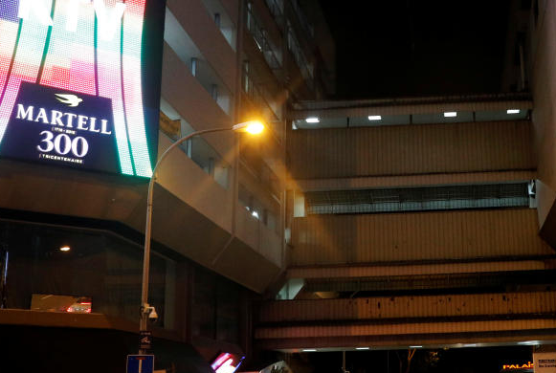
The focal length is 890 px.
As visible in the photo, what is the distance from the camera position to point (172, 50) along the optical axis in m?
30.7

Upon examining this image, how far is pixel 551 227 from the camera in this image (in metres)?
42.6

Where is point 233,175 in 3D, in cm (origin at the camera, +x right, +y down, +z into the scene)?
(-177, -47, 3729)

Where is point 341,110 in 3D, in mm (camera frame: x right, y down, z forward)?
(3561, -4292, 50451)

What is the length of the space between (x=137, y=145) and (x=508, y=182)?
28.4 meters

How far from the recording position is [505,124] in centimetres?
4977

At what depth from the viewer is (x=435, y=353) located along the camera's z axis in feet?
254

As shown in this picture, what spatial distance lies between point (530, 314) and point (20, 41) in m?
30.7

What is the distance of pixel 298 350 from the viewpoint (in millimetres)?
48997

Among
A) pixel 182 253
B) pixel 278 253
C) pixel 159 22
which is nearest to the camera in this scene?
pixel 159 22

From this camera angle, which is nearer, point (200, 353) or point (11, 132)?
point (11, 132)

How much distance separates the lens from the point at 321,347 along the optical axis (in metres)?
47.8

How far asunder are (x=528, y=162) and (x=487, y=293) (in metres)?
7.60

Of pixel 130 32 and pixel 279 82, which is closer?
pixel 130 32

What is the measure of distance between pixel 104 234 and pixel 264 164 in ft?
58.4

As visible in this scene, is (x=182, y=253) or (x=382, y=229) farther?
(x=382, y=229)

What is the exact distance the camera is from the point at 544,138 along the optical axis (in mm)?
42199

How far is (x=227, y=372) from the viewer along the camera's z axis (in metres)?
37.0

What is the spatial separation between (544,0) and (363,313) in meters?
18.8

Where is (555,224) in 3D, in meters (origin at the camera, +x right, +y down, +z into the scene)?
(13.01, 1.83, 41.19)

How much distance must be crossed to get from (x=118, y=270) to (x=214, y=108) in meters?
8.73

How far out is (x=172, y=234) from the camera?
3176 centimetres

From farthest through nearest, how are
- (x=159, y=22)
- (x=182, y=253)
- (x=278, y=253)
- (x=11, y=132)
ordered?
(x=278, y=253) > (x=182, y=253) > (x=159, y=22) > (x=11, y=132)
